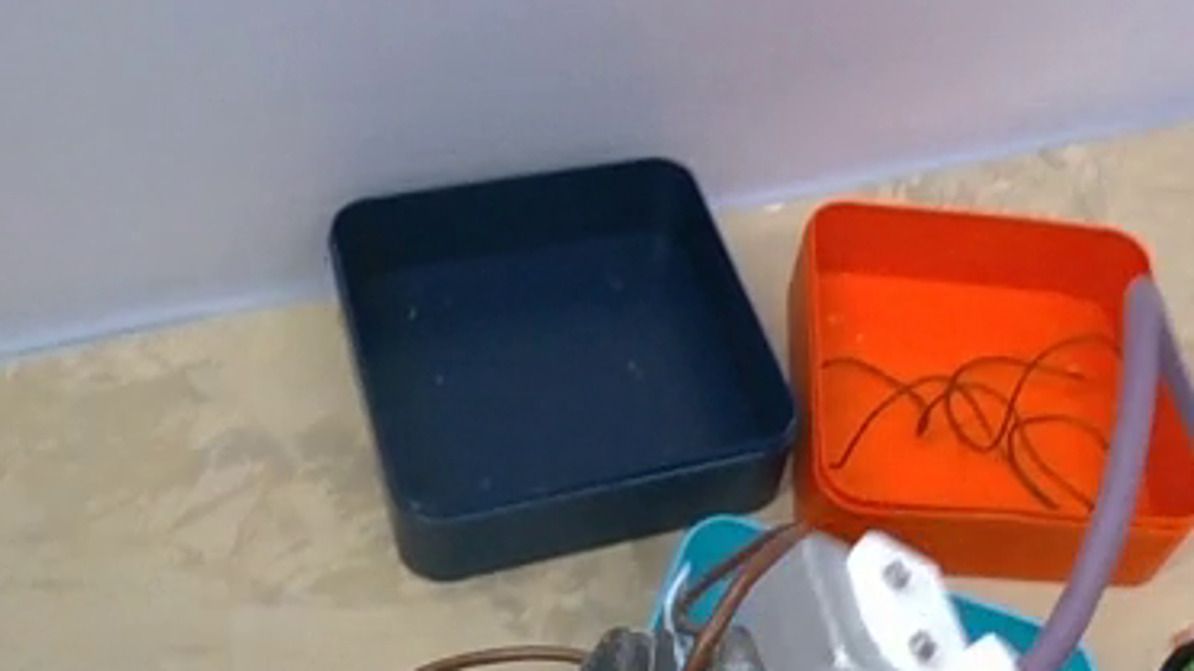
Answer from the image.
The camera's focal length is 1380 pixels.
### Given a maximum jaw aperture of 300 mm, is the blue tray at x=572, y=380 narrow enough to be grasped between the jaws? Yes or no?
yes

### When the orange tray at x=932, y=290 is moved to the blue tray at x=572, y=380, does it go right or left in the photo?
left

